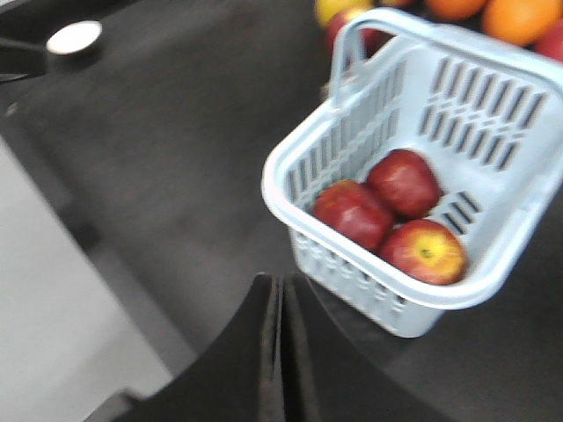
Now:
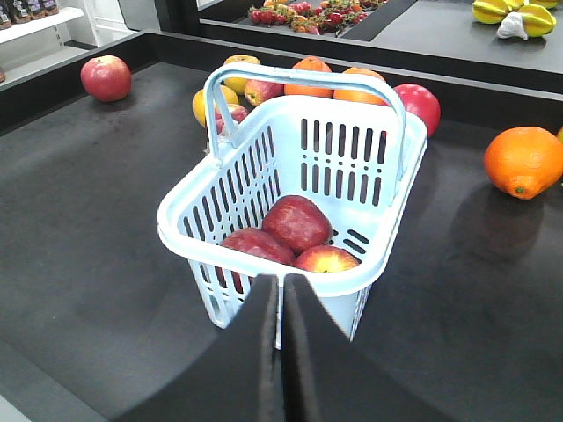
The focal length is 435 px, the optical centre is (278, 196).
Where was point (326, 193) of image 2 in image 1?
[445, 145]
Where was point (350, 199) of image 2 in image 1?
[473, 156]
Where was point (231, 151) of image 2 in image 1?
[352, 96]
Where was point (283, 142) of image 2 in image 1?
[411, 82]
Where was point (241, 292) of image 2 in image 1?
[332, 257]
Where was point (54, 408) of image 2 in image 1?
[151, 327]
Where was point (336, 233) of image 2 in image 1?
[444, 193]
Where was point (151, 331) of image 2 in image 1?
[241, 259]
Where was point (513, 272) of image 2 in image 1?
out of view
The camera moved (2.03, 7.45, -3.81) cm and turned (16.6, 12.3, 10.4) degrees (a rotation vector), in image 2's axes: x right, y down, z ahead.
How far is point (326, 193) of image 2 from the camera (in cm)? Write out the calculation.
Same point in image 1: (445, 145)
Lens distortion: small
Corrected for the turn = (445, 145) rotated by (-16.6, -12.3, -10.4) degrees = (345, 251)
Shift in y = 251 - 193 = 58 px
Pixels from centre = 251 - 196 = 55 px
Depth = (focal length * move down - pixels from centre * move ahead) / shift = (435 * 7.45 - 55 * (-3.81)) / 58 = (3240.75 - (-209.55)) / 58 = 3450.3 / 58 = 59.5 cm
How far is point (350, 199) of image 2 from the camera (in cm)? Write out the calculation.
Same point in image 1: (473, 156)
Lens distortion: small
Corrected for the turn = (473, 156) rotated by (-16.6, -12.3, -10.4) degrees = (371, 257)
Shift in y = 257 - 199 = 58 px
Pixels from centre = 257 - 196 = 61 px
Depth = (focal length * move down - pixels from centre * move ahead) / shift = (435 * 7.45 - 61 * (-3.81)) / 58 = (3240.75 - (-232.41)) / 58 = 3473.16 / 58 = 59.9 cm
